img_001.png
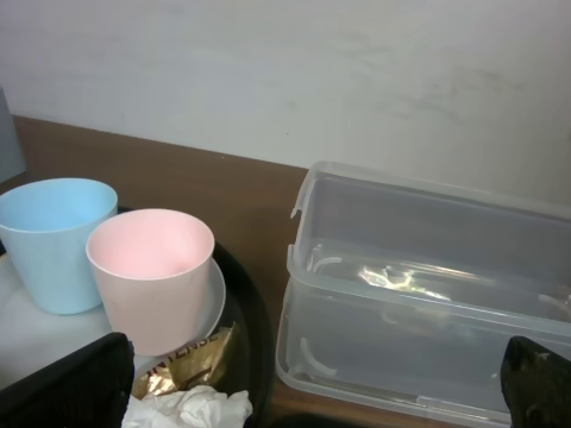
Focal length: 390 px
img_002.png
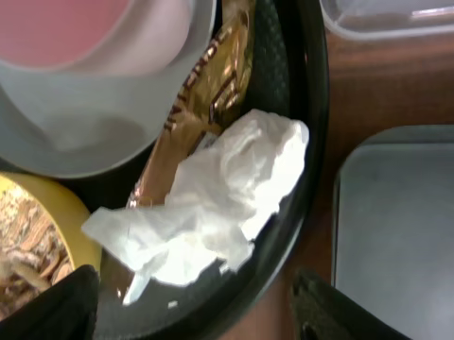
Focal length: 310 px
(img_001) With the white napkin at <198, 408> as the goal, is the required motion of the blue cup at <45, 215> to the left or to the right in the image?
right
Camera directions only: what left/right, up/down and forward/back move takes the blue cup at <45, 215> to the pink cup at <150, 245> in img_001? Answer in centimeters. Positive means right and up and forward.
[8.7, -2.2, -1.3]
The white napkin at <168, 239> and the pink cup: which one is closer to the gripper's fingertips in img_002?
white napkin
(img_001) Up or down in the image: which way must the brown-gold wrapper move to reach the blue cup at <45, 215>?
up
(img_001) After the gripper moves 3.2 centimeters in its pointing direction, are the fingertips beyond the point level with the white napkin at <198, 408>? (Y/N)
N
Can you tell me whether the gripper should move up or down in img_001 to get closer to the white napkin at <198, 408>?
down
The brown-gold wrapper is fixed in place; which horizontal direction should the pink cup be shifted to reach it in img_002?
right
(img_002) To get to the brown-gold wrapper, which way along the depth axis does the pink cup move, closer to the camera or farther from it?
farther
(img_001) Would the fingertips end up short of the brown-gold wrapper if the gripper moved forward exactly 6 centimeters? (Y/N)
Y
